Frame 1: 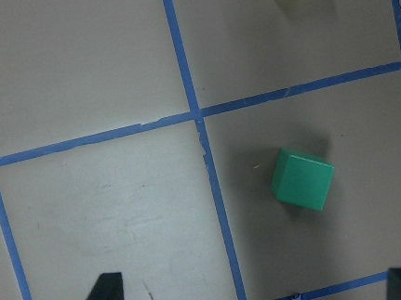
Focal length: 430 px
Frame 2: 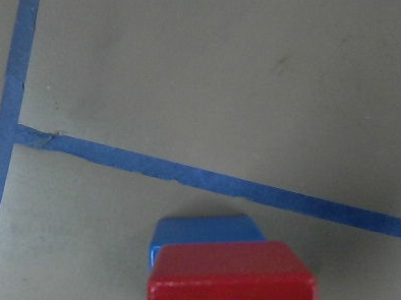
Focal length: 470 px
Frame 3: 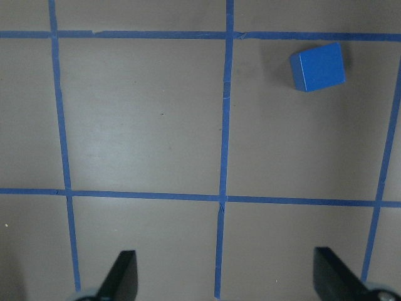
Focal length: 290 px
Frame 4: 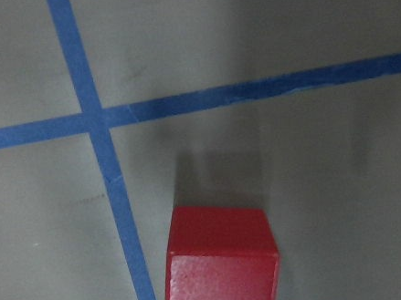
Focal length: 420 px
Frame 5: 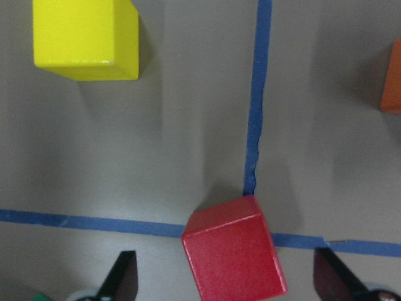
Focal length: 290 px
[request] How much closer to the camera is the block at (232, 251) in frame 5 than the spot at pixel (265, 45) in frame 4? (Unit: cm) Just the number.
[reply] 4.0
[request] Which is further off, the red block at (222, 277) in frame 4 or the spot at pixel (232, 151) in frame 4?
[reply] spot at pixel (232, 151) in frame 4
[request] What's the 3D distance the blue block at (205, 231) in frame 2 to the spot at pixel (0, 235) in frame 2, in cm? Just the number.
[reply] 10.6
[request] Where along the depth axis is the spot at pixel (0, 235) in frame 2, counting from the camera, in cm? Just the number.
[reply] 23.6
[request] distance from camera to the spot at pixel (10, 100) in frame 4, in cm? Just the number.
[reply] 21.2
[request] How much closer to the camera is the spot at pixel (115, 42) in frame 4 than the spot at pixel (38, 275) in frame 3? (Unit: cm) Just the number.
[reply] 30.3
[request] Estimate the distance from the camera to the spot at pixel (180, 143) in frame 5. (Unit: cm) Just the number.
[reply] 21.2
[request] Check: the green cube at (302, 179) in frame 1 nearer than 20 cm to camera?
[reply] no
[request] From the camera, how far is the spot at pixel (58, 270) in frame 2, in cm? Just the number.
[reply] 23.8
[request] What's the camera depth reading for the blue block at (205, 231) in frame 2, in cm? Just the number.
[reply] 21.3
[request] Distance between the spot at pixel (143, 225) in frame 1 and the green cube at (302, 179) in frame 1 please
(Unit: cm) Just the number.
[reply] 18.8
